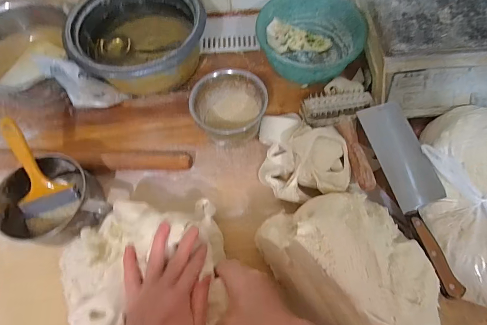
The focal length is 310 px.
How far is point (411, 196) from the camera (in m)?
0.46
